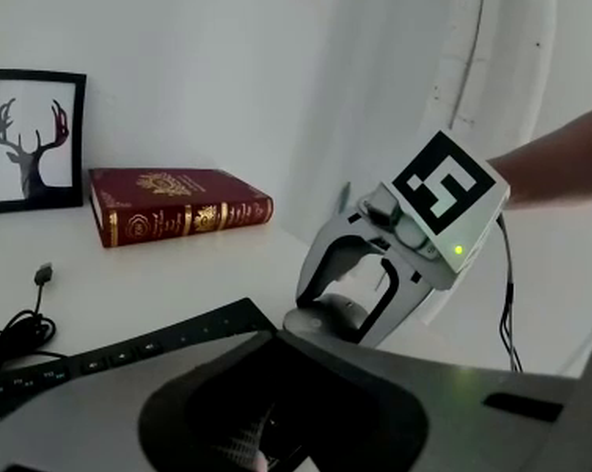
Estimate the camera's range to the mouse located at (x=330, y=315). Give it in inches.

9 inches.

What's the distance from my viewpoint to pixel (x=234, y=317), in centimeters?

19 centimeters.

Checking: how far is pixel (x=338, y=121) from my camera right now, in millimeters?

708 millimeters.

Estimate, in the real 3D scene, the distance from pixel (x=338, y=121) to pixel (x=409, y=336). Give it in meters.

0.66 meters.

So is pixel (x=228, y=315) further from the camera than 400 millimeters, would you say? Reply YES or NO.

NO.

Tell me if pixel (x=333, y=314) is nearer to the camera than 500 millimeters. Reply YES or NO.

YES.

